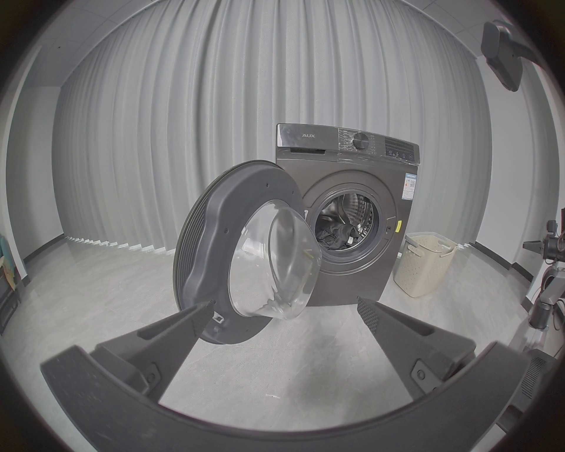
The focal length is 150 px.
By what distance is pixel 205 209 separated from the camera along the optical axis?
20.8 centimetres

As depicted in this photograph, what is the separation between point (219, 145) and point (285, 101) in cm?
53.4

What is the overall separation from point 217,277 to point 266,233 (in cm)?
11.4

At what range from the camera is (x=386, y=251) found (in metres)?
0.615

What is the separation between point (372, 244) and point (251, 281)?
22.64 inches

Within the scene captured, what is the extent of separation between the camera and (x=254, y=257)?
0.854 ft

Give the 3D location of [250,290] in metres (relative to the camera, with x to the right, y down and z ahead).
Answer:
(-0.056, 0.117, 0.260)

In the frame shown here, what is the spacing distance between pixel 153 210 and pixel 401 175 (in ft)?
5.575

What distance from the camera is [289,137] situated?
46.4 cm

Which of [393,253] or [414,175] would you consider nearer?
[414,175]

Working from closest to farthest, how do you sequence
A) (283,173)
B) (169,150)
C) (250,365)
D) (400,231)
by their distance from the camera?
(283,173) → (250,365) → (400,231) → (169,150)

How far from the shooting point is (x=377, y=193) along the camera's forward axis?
53.4 cm

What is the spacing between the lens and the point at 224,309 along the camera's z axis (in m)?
0.243

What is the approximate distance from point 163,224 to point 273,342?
122.5 centimetres

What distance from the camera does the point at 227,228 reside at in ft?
0.735

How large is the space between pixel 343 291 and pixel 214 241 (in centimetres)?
70.9

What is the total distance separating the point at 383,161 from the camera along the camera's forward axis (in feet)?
1.559

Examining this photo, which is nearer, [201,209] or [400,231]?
[201,209]

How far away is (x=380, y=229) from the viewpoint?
582mm

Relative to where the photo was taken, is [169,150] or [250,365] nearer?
[250,365]

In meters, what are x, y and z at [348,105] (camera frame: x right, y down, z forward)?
(0.459, -0.831, 0.832)

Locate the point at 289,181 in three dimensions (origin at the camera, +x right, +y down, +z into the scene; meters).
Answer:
(0.019, -0.111, 0.374)

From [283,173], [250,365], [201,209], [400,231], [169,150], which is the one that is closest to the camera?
[201,209]
